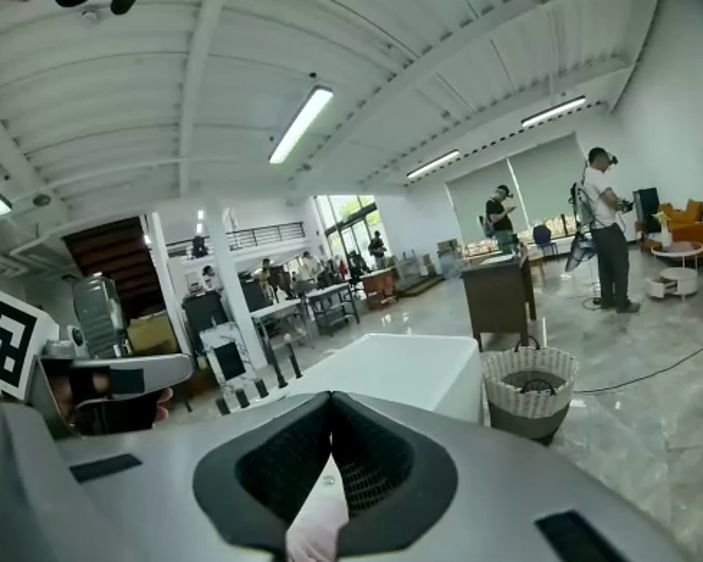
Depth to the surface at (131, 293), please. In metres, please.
2.788

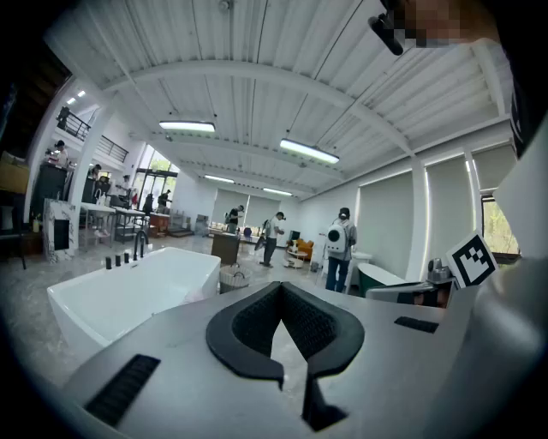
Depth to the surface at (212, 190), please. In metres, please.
5.530

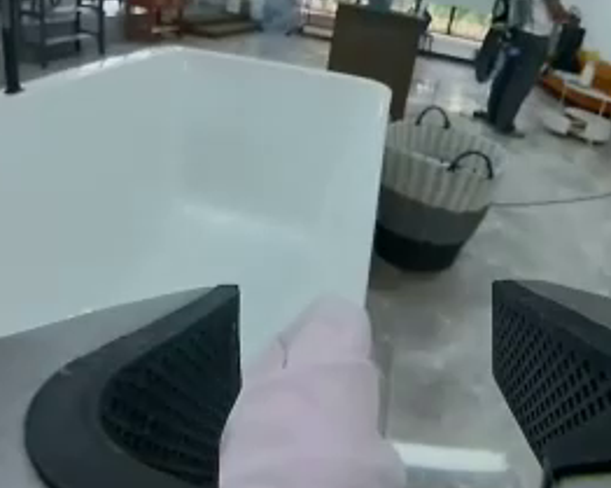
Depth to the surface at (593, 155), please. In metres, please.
2.123

